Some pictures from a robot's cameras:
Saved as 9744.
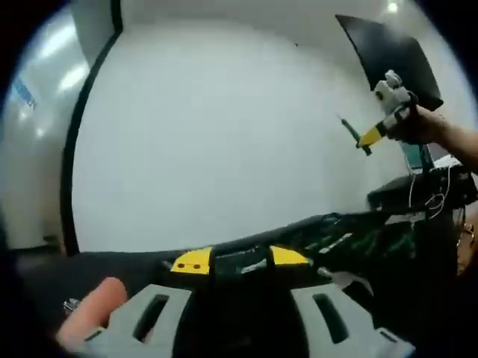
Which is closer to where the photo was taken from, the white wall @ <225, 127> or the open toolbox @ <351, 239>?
open toolbox
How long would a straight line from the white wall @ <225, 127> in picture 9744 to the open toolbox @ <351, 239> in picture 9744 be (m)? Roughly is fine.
0.64
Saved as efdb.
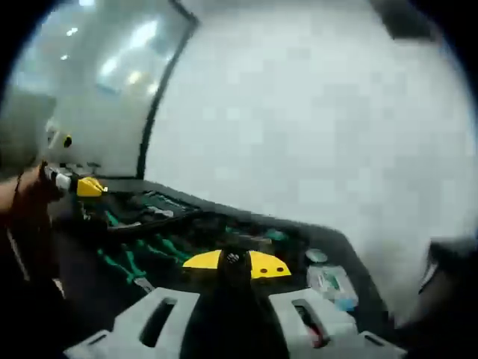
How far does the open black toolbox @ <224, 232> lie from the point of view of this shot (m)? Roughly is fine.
0.34
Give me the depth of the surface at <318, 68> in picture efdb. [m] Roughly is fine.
0.55
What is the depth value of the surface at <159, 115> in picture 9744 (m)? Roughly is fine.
0.59
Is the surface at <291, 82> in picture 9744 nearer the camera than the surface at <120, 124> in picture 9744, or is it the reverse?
surface at <120, 124> in picture 9744
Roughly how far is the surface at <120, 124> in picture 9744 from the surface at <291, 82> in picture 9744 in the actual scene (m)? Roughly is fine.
1.05
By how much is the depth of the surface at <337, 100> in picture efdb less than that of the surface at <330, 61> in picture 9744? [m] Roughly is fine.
0.70
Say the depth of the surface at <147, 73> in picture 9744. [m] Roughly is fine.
0.59
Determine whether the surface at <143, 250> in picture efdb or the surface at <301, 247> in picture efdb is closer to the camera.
surface at <143, 250> in picture efdb
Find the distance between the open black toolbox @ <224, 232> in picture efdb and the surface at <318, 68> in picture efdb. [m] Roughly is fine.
0.81
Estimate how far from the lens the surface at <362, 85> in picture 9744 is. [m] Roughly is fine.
1.37
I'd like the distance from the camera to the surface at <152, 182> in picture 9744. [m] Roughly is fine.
0.55
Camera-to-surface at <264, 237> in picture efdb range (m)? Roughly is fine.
0.35
